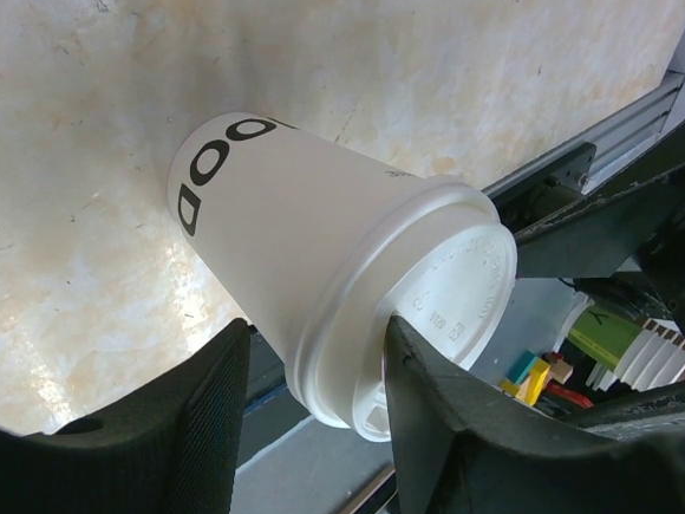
Q1. Which is at less depth: point (684, 13) or point (565, 227)?
A1. Point (565, 227).

Q2. Measure how far point (365, 486) and point (47, 2) are from each other. Round it.
A2. 21 in.

Q3. So how far away from us is point (298, 171) in this picture? Round it.
A3. 6 in.

